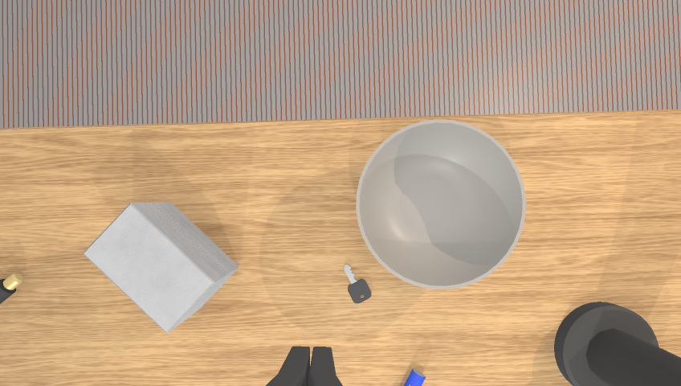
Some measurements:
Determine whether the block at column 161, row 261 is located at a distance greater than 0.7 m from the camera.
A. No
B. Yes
A.
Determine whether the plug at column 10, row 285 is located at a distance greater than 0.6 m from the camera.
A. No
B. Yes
A.
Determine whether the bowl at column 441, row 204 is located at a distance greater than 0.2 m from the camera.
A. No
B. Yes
B.
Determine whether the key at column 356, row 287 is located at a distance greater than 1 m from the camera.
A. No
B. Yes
A.
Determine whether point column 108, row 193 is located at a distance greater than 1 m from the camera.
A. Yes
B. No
B.
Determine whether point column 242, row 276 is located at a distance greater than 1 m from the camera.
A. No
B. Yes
A.
